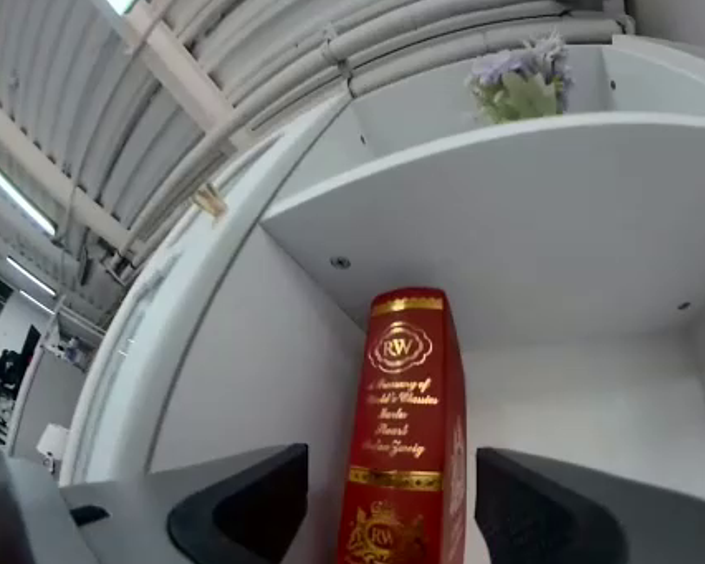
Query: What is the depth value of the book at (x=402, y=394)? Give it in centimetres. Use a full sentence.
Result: From the viewpoint of this photo, the book at (x=402, y=394) is 12.4 cm away.
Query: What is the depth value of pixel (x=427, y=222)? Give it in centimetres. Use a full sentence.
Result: From the viewpoint of this photo, pixel (x=427, y=222) is 15.8 cm away.
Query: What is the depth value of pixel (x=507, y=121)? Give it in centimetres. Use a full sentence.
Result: From the viewpoint of this photo, pixel (x=507, y=121) is 24.0 cm away.
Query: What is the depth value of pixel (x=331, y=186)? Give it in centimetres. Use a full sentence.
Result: From the viewpoint of this photo, pixel (x=331, y=186) is 15.9 cm away.
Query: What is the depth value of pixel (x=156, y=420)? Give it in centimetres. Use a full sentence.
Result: From the viewpoint of this photo, pixel (x=156, y=420) is 8.9 cm away.
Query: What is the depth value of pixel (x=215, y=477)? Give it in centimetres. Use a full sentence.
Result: From the viewpoint of this photo, pixel (x=215, y=477) is 4.9 cm away.
